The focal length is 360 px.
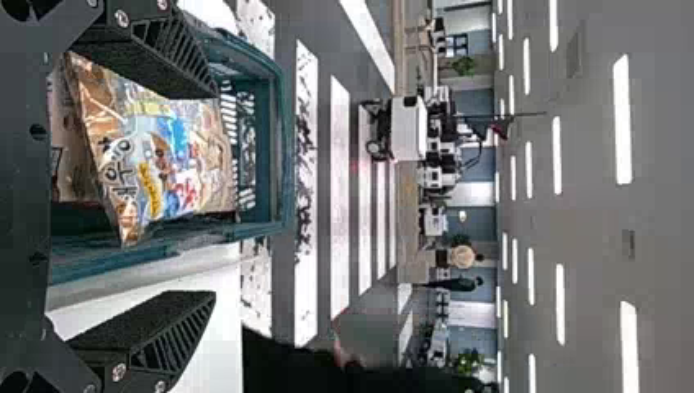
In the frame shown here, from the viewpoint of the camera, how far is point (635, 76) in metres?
3.29

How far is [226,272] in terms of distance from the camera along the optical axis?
1.905 ft

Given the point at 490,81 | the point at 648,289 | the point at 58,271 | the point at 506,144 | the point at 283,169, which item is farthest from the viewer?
the point at 490,81

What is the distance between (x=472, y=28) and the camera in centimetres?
1331.1

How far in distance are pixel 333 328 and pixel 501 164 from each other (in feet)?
36.07

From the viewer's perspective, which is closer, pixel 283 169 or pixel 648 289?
pixel 283 169

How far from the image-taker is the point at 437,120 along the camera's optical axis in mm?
8839

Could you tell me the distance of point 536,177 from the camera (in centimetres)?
735.3

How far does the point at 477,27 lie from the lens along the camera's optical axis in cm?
1324.8

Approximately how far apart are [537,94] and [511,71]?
10.921 ft

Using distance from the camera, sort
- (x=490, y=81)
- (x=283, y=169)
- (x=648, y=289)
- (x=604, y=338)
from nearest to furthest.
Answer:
(x=283, y=169), (x=648, y=289), (x=604, y=338), (x=490, y=81)

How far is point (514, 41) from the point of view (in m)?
9.49

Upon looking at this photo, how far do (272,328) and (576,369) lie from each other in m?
4.76

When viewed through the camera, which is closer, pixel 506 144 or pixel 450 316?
pixel 506 144

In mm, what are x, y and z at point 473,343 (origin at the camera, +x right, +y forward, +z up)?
(5014, 13975, -5875)

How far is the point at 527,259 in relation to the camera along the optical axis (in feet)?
27.28

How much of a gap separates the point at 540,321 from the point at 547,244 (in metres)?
1.64

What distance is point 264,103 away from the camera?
43.6cm

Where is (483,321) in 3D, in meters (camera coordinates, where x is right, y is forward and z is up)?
(5.391, 13.954, -5.021)

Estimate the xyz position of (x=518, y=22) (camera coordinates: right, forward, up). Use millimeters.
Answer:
(4358, 8978, 4413)

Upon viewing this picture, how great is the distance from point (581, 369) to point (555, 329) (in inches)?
52.04

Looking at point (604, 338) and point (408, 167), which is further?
point (408, 167)

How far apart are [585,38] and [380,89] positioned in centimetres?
276.4
